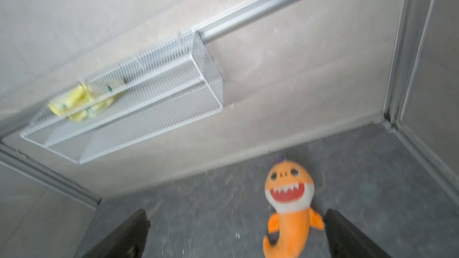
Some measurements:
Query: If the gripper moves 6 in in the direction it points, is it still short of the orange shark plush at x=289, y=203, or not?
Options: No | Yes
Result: Yes
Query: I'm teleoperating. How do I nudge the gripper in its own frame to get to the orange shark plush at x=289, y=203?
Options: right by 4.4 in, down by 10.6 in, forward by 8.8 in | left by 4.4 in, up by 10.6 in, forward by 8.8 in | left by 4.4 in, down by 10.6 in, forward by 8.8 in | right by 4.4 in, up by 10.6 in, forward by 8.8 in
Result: right by 4.4 in, down by 10.6 in, forward by 8.8 in
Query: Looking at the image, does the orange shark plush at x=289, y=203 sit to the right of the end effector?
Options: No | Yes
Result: Yes
